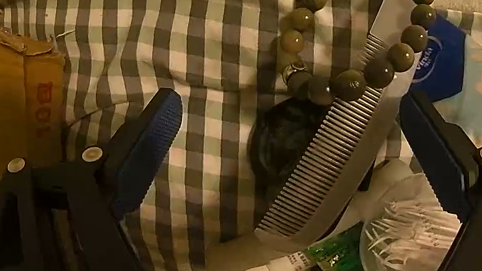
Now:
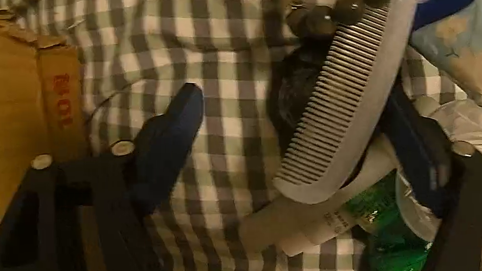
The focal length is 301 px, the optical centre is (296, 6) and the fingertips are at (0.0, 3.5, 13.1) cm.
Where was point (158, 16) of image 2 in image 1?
[152, 44]
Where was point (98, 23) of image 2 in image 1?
[89, 37]
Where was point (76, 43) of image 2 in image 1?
[64, 52]
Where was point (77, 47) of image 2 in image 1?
[64, 56]
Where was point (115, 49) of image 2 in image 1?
[103, 67]
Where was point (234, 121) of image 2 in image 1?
[214, 159]
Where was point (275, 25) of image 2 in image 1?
[270, 76]
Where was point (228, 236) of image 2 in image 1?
[193, 260]
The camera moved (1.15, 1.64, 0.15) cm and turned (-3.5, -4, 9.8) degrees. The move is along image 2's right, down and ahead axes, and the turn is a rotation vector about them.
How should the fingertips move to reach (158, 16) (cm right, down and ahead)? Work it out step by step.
Same point in image 1: (152, 44)
Lens distortion: too large to triangulate
Depth by eye ≈ 13.8 cm
Right of the camera ≈ -6.8 cm
Down from the camera ≈ 0.5 cm
Offset = (right, down, depth) - fingertips = (-6.8, 0.5, 13.8) - (0.0, 3.5, 13.1) = (-6.8, -3.0, 0.7) cm
If I closed now, would that point be between the fingertips? no
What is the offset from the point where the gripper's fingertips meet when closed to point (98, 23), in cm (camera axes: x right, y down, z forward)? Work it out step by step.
Same point in image 1: (89, 37)
Lens distortion: large, but it mostly cancels out here
With the camera's turn undone = (89, 37) rotated by (3.5, 4, -9.8) degrees = (126, 49)
Parallax in x = 126 - 98 = 28 px
Pixels from centre = 126 - 296 = -170 px
Depth = (focal length · move right - pixels from centre · move ahead) / parallax = (301 · 1.15 - (-170) · 0.15) / 28 = (346.15 - (-25.5)) / 28 = 371.65 / 28 = 13.3 cm
Right of the camera ≈ -10.3 cm
Down from the camera ≈ 0.9 cm
Offset = (right, down, depth) - fingertips = (-10.3, 0.9, 13.3) - (0.0, 3.5, 13.1) = (-10.3, -2.6, 0.2) cm
If I closed now, would that point be between the fingertips? no
